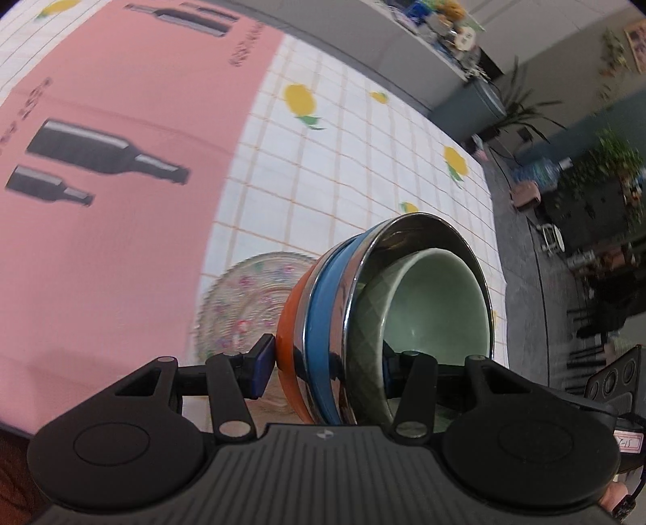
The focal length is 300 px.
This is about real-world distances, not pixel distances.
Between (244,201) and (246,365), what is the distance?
20.1 centimetres

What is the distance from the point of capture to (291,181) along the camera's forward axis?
0.31 meters

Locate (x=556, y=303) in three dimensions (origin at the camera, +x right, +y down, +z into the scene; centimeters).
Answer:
(205.8, 29.2, 207.2)

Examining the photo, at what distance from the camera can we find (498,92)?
4.820 feet

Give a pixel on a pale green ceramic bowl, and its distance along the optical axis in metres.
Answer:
(436, 299), 0.160 metres

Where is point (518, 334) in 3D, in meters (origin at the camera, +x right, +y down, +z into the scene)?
(1.088, 0.357, 1.408)

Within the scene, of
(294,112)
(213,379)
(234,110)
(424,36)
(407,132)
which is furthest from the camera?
(424,36)

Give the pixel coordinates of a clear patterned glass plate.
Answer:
(250, 299)

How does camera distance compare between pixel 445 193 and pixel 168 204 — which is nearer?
pixel 168 204

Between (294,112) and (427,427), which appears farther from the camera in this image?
(294,112)

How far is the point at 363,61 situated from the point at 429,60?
13.63 inches

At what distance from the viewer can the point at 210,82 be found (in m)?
0.28

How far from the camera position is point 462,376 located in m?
0.09

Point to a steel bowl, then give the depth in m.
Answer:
[424, 230], 0.148 m

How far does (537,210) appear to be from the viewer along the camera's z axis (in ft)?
7.42

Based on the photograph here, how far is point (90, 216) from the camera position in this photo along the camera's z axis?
18.8 cm

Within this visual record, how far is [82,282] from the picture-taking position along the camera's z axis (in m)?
0.17

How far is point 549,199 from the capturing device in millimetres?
2099

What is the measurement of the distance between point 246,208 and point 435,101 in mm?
1668

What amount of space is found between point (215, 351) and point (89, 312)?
4.14 inches
